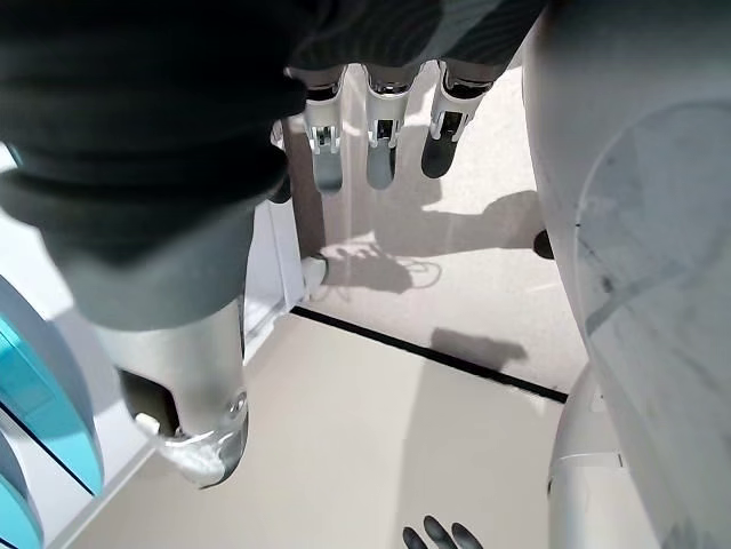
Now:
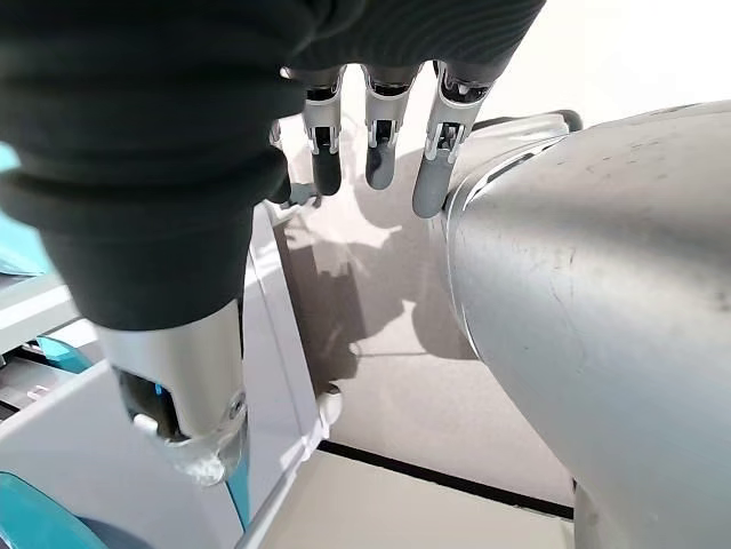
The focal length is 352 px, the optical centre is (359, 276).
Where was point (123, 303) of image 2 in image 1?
on the gripper
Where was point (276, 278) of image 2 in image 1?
hidden
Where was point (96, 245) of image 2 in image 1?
on the gripper
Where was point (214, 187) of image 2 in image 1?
on the gripper
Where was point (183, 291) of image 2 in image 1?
on the gripper
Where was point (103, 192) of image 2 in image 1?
on the gripper
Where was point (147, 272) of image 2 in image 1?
on the gripper
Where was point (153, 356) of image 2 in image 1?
on the gripper
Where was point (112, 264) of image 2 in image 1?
on the gripper
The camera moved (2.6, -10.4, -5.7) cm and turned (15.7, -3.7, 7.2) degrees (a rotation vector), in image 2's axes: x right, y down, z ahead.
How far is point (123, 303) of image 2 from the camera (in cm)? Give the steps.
Match in image 1: it moves with the camera, so can't triangulate
Depth ~ 5.5 cm
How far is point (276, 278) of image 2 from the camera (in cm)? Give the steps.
Match in image 1: hidden, so can't triangulate
Depth ~ 71.9 cm
